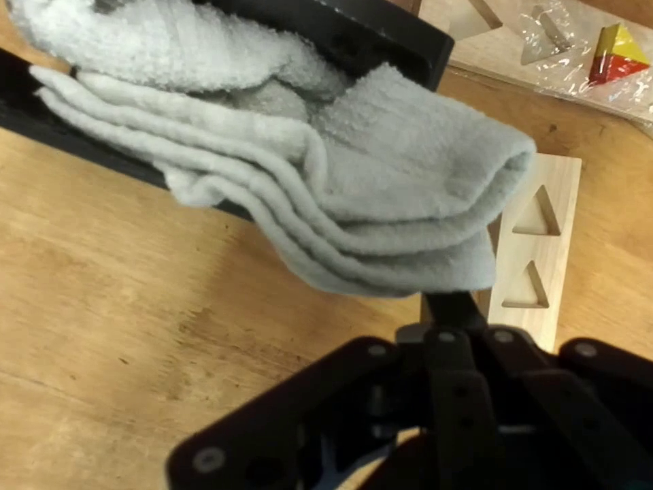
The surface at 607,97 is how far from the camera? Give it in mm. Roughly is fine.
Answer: 303 mm
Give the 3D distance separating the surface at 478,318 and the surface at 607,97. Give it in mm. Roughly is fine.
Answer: 239 mm
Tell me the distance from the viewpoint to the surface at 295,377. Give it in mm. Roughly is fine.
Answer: 110 mm
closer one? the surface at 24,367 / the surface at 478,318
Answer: the surface at 478,318
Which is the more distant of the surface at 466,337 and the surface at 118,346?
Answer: the surface at 118,346
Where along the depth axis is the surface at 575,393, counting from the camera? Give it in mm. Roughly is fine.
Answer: 94 mm
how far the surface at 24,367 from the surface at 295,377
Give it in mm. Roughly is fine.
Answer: 232 mm
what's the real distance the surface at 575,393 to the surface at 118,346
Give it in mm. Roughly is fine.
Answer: 254 mm
